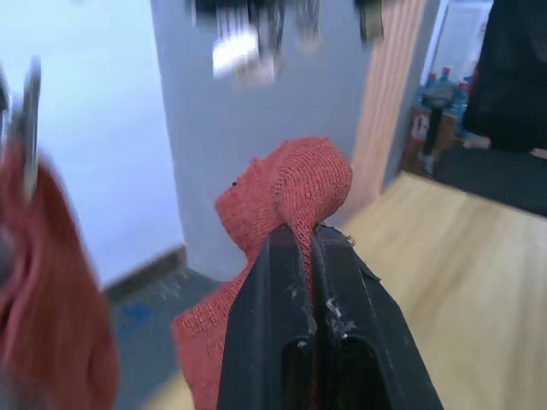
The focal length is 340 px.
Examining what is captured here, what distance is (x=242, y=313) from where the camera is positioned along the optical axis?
0.065 metres

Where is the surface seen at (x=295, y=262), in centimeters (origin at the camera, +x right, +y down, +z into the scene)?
(0.5, 1.3, 7.1)

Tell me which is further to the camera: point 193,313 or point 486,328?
point 486,328

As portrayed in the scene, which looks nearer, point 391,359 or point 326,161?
point 391,359

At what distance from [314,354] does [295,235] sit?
0.031 meters

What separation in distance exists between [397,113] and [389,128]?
0.021 m

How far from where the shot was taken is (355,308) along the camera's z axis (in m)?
0.063

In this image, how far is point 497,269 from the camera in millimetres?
348

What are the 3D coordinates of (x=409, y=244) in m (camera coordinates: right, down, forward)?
(0.156, 0.049, 0.376)

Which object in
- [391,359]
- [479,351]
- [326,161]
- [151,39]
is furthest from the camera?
[151,39]

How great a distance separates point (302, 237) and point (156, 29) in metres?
0.971

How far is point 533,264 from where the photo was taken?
357 mm

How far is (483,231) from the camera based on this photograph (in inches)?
16.04

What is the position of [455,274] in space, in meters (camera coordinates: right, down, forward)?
(0.187, 0.075, 0.338)

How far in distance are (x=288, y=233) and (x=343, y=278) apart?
0.019m

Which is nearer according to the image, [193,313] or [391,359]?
[391,359]

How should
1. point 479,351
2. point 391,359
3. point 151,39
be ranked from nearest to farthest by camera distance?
point 391,359 < point 479,351 < point 151,39

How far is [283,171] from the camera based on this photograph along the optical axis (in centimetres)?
9.6

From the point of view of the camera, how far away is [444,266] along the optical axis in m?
0.348

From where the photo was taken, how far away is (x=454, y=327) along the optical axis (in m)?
0.281

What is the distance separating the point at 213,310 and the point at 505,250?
389 mm

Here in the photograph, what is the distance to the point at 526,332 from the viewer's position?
279 mm

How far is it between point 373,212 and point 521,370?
0.220 metres
